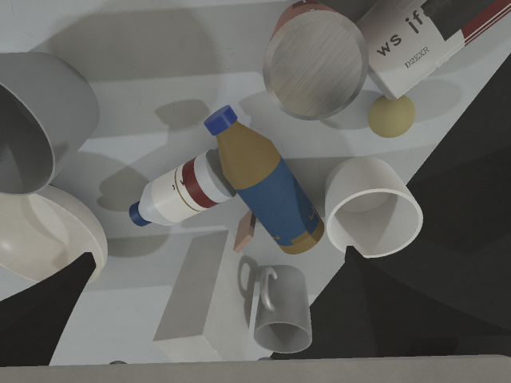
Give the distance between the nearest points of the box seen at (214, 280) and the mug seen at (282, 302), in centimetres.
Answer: 0.7
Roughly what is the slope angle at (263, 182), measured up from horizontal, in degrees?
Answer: 20
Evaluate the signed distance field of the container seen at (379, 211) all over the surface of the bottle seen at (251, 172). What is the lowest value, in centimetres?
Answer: 1.0
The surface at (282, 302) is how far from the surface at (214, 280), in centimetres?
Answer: 9.9
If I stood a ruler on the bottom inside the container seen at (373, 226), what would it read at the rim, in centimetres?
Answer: 6.6
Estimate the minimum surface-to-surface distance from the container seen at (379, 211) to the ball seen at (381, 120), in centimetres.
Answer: 3.1
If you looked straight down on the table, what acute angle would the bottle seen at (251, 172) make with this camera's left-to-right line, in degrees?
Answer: 58
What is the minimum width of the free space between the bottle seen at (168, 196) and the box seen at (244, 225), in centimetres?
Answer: 4.1
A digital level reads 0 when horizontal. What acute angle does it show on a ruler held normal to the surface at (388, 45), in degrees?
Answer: 65
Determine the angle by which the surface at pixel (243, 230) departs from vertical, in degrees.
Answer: 0
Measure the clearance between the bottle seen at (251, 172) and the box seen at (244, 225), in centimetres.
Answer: 1.0
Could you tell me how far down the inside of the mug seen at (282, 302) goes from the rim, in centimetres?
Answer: 8.8
